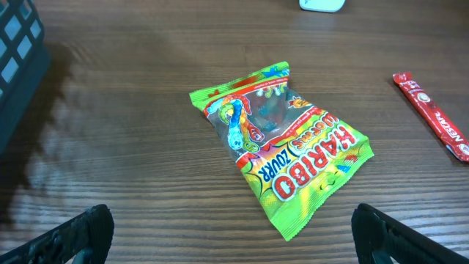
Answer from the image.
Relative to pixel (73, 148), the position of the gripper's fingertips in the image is lower.
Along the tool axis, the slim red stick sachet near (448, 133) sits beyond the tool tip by 20.3 cm.
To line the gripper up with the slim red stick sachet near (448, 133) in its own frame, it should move 27.8 cm to the right and 6.3 cm down.
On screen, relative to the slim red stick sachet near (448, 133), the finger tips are lower.
